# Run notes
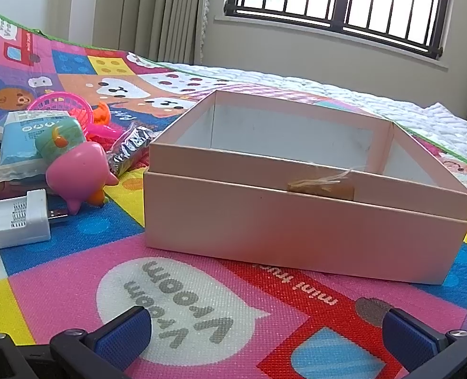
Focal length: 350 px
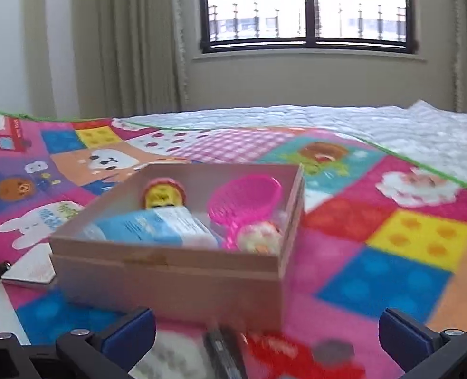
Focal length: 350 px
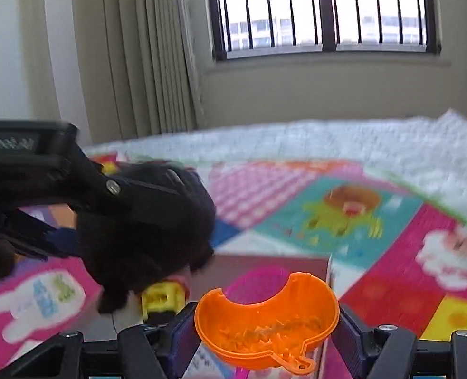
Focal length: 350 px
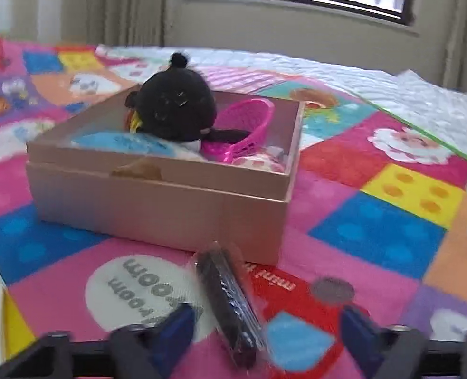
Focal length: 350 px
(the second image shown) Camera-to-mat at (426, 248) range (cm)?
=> 31.3
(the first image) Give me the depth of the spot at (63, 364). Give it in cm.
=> 7.2
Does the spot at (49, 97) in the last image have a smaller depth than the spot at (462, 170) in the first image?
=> No
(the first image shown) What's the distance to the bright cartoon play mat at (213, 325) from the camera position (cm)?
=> 15.8
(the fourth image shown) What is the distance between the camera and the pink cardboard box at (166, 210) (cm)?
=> 22.6
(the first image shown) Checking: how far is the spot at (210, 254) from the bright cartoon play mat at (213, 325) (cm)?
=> 5.3
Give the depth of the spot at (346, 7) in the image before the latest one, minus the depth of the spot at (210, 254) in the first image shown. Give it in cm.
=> 162.5
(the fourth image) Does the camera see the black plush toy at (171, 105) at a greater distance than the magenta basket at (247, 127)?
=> No
